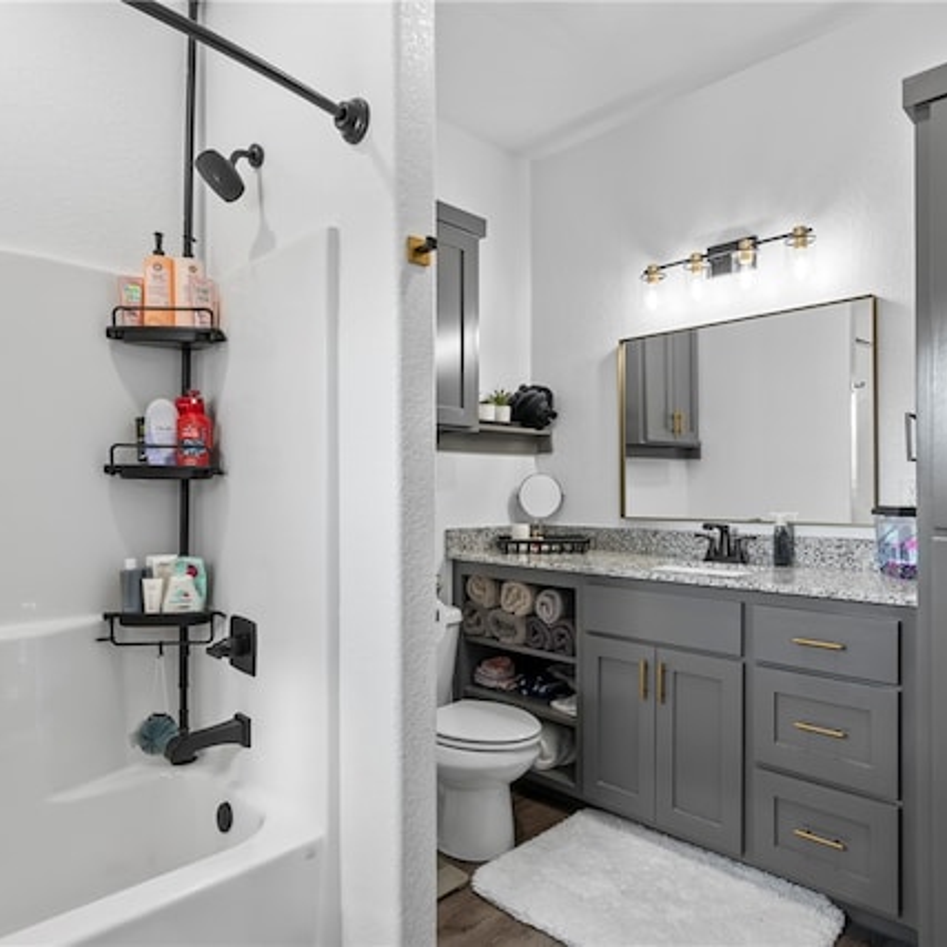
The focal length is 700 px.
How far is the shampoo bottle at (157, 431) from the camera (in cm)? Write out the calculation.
Endpoints: (161, 398), (158, 465)
Actual size ≈ 16.0 cm
Apparent size = sqrt((161 - 158)^2 + (465 - 398)^2) = 67 px
Depth = focal length * actual size / apparent size = 700 * 16.0 / 67 = 167.2 cm
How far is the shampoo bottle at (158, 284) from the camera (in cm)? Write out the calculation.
Endpoints: (158, 231), (158, 326)
Actual size ≈ 22.5 cm
Apparent size = 326 - 231 = 95 px
Depth = focal length * actual size / apparent size = 700 * 22.5 / 95 = 165.8 cm
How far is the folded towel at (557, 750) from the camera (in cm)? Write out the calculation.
Endpoints: (548, 723), (548, 770)
Actual size ≈ 18.0 cm
Apparent size = 770 - 723 = 47 px
Depth = focal length * actual size / apparent size = 700 * 18.0 / 47 = 268.1 cm
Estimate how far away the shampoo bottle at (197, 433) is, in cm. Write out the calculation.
Endpoints: (194, 389), (195, 467)
Actual size ≈ 18.5 cm
Apparent size = sqrt((195 - 194)^2 + (467 - 389)^2) = 78 px
Depth = focal length * actual size / apparent size = 700 * 18.5 / 78 = 166.0 cm
